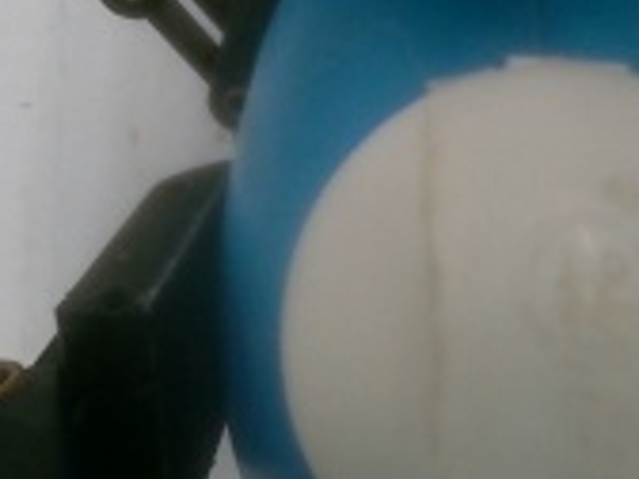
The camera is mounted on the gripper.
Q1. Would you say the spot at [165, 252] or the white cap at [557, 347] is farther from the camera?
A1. The spot at [165, 252]

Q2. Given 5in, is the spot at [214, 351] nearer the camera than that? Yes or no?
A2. Yes

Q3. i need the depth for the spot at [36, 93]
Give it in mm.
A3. ~288mm

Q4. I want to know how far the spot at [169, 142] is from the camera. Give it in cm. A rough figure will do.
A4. ~28cm

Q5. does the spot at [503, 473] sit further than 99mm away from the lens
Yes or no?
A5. No

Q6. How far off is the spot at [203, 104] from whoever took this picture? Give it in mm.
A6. ~281mm

